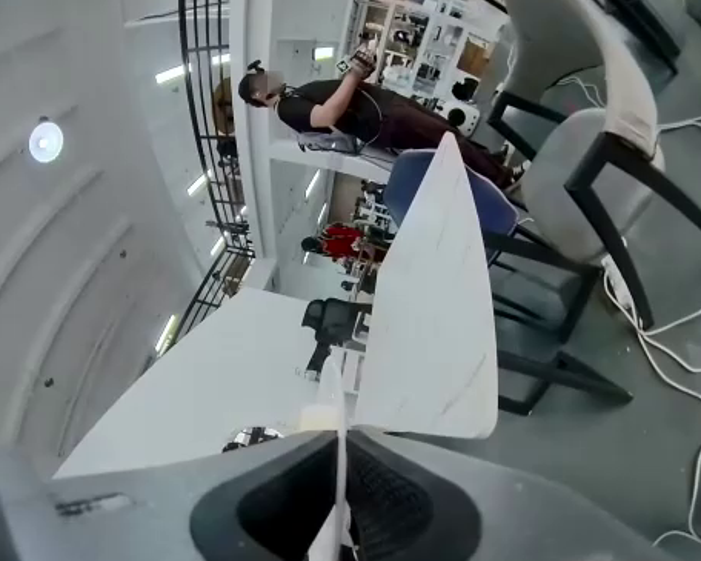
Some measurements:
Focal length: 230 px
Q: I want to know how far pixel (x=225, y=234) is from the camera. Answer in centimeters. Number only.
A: 494.4
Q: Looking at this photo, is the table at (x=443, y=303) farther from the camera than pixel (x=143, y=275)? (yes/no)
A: No.
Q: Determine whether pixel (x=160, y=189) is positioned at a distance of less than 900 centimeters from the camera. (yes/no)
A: Yes.
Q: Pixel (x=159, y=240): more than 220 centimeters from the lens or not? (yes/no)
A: Yes.
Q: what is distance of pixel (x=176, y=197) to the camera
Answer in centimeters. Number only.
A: 434.5
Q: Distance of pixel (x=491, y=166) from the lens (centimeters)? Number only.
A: 124.6
